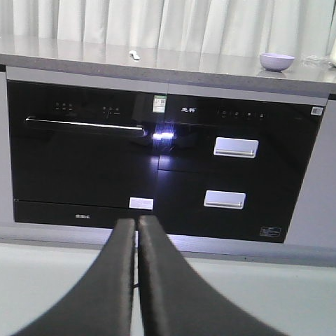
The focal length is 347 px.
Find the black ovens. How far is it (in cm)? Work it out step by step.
Pixel: (85, 161)
Opposite edges: (11, 151), (303, 174)
Span in the image = √((303 - 11)² + (174 - 151)²) = 293 px
Real span ≈ 115.6 cm
Distance = focal length · real span / span in the image = 347 · 115.6 / 293 = 136.9 cm
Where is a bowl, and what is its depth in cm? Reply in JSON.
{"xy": [276, 61], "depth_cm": 133.4}
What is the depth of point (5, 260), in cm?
143.5
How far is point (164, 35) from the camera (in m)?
1.783
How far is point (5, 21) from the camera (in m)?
1.827
